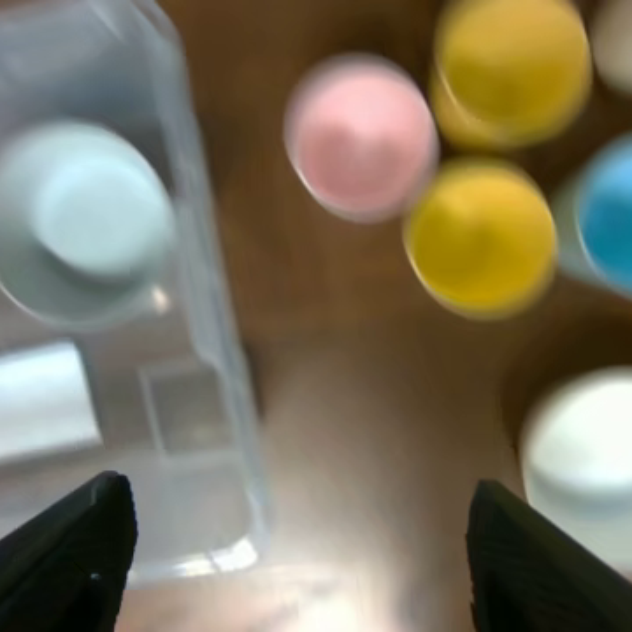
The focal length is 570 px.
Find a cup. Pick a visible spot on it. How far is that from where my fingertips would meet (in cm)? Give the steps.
Where the fingertips would meet: at (292, 522), depth ≈ 9.5 cm
Cup: at (480, 234), depth ≈ 33.2 cm
Forward = object depth - fingertip depth = 33.2 - 9.5 = 23.7 cm
Right of the fingertips ≈ 10.9 cm
Down from the fingertips ≈ -8.1 cm
Total distance = √(forward² + right² + down²) = √(23.7² + 10.9² + (-8.1)²) = 27.3 cm
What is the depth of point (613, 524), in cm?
37.1
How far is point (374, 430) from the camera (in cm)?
39.7
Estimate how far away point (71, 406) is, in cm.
41.0
